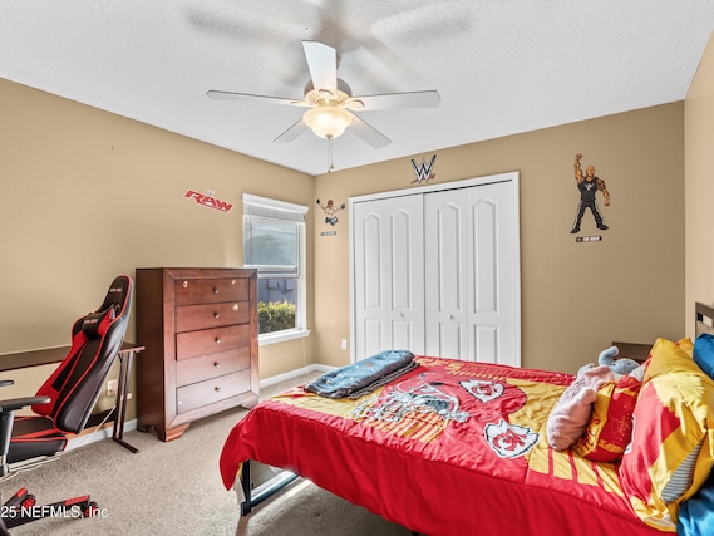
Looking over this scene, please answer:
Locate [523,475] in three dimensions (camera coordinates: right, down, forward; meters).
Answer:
(0.60, 0.74, 1.29)

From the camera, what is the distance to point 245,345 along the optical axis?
359 cm

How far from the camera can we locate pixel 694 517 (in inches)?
37.5

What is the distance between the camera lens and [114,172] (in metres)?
3.12

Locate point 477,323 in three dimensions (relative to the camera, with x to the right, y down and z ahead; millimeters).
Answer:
(1236, 562, 3689)

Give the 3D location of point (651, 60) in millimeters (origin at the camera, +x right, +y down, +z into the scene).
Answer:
(1862, -1306, 2229)

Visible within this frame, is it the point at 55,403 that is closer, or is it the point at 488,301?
the point at 55,403

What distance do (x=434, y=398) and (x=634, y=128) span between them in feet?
9.09

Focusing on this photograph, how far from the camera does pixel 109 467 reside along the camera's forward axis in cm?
260

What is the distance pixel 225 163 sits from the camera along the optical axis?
3.93 m

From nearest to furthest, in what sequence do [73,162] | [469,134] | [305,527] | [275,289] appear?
[305,527] < [73,162] < [469,134] < [275,289]

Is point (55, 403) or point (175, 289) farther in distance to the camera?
point (175, 289)

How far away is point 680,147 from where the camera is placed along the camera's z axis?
8.92 feet

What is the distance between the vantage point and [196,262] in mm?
3696

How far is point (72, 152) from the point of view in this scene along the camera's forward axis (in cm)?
289

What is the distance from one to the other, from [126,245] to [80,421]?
5.52ft

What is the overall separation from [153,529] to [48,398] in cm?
86

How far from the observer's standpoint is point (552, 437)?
1.43 meters

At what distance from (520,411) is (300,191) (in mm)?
3777

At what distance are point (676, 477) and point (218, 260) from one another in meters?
3.77

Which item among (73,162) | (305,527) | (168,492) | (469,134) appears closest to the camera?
(305,527)

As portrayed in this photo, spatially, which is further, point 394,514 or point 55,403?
point 55,403

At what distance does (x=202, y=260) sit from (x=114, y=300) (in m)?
1.42
